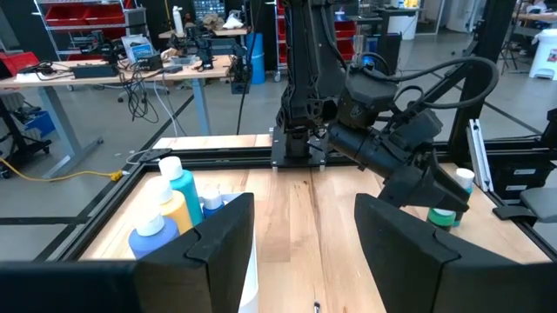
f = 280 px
Which vertical line of a 3x3 composition grid lies closer to the white-capped blue bottle at (180,176): right or left?
left
To line up the gripper with the yellow bottle at (169,198), which way, left or right, should the gripper be moved in the camera's view?
left
To get the white-capped blue bottle at (180,176) out of the picture by the shortest sideways route, do I slide it right or left?
left
